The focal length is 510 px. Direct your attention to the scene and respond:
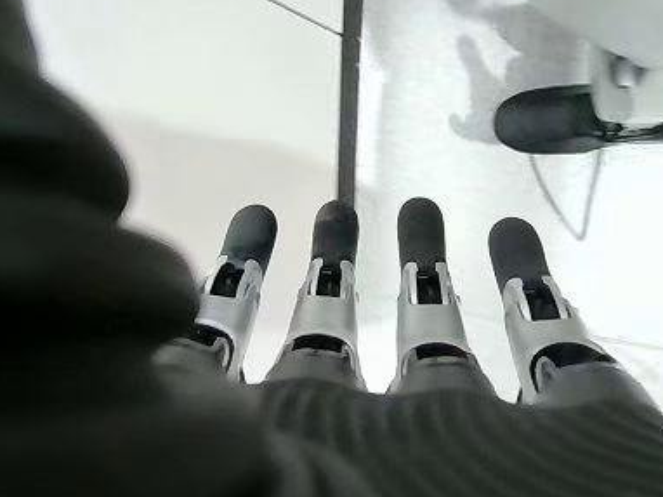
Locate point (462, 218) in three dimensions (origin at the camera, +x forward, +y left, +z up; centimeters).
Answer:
(53.6, -13.7, 3.2)

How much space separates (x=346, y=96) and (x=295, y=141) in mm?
111

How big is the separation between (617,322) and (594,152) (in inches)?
6.27

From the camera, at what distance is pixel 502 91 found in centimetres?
50.4

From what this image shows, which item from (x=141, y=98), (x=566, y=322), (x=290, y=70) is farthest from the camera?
(x=290, y=70)

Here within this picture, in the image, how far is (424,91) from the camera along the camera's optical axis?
53.9cm

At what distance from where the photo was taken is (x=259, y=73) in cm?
39.7

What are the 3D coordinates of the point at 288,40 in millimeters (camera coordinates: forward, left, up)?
(422, 35, 173)

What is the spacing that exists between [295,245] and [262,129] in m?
0.111

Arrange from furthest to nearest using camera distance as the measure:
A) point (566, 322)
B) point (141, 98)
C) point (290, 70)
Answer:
point (290, 70), point (141, 98), point (566, 322)

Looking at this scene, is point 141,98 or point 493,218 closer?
point 141,98

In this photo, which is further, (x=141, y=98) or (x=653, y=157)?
(x=653, y=157)

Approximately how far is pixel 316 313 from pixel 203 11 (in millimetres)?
303

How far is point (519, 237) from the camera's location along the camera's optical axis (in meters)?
0.127

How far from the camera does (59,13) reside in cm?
26.1

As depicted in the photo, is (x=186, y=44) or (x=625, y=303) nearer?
(x=186, y=44)

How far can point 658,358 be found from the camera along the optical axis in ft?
1.522

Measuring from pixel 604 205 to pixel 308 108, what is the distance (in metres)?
0.287

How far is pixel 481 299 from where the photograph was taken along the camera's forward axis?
538mm

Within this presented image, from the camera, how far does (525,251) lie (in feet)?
0.401

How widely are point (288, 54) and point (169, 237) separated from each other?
0.622 feet

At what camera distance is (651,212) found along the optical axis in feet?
1.490

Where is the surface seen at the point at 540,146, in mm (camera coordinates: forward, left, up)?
(480, -198, 96)
